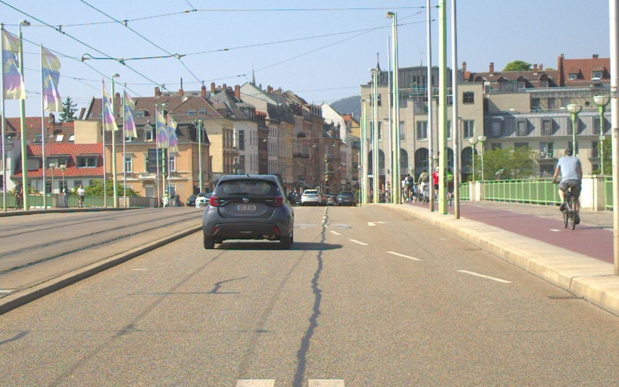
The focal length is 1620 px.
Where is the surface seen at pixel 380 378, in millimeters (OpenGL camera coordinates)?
(528, -1364, -12035)

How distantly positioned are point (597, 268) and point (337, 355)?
31.1 feet

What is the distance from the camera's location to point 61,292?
2004cm

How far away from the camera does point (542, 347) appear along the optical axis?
1427cm

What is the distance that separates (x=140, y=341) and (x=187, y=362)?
65.9 inches

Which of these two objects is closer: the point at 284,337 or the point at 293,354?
the point at 293,354

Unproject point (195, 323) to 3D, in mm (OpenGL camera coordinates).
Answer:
(-1155, -1301, -16306)

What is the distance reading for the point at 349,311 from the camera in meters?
17.8

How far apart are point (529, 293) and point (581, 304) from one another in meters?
1.87

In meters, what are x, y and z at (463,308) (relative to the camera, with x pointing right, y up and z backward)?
(1.73, -1.28, -18.23)

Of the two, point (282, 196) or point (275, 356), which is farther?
point (282, 196)

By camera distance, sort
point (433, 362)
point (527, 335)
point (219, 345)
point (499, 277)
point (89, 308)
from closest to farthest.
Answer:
point (433, 362)
point (219, 345)
point (527, 335)
point (89, 308)
point (499, 277)

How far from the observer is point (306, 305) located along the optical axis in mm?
18523

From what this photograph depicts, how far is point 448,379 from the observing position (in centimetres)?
1202

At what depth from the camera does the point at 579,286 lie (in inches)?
821

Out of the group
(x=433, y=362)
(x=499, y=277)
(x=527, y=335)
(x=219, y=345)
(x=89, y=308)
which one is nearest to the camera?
(x=433, y=362)

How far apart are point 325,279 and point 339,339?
8.17 m

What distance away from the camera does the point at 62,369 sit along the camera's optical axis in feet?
41.0

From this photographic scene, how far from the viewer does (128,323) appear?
16.1 metres

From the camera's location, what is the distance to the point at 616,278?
794 inches

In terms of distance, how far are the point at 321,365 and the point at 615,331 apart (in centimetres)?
400

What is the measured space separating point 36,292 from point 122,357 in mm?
5965

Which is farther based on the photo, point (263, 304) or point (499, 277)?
point (499, 277)
